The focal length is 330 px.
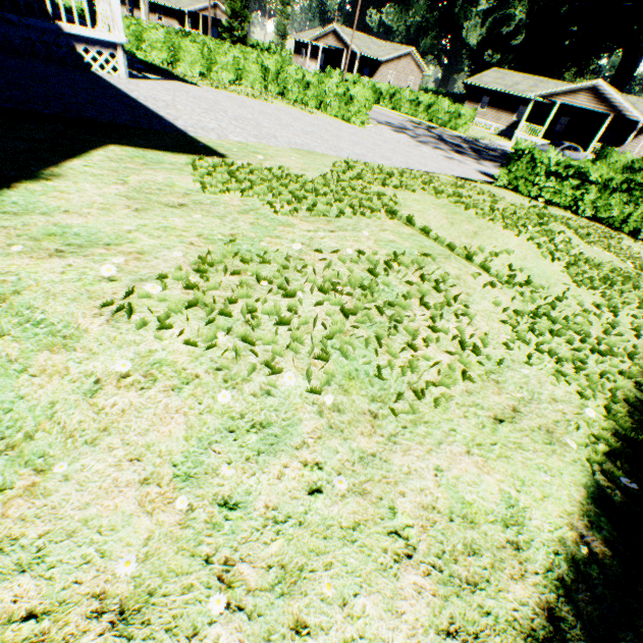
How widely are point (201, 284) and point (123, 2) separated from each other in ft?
255

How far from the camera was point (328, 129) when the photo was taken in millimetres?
13802

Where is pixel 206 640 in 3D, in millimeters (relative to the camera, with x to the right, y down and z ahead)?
(-429, 1185, 1211)

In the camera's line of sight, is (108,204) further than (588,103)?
No

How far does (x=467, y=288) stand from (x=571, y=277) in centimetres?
295

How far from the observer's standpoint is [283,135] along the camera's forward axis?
9.01 meters

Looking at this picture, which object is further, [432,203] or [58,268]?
[432,203]

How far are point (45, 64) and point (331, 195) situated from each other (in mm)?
8382

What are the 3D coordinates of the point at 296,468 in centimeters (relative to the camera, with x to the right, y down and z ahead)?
(-14, 80, 179)

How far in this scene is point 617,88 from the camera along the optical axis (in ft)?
159

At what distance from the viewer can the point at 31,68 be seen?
669 cm

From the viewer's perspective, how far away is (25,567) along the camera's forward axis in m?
1.25

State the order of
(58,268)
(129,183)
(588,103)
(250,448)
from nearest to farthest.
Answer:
(250,448), (58,268), (129,183), (588,103)

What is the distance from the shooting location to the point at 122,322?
1929 mm

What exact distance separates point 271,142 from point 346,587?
8214mm

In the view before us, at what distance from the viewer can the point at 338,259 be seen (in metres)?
2.88

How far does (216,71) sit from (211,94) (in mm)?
14315

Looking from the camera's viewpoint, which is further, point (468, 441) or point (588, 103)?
point (588, 103)

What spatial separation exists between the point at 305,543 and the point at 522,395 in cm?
223

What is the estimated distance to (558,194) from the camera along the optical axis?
14.2 metres

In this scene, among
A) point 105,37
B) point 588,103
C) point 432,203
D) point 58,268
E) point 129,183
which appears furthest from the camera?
point 588,103

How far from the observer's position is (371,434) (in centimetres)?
212

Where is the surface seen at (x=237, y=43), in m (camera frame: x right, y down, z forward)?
(-12.90, -42.84, 50.08)
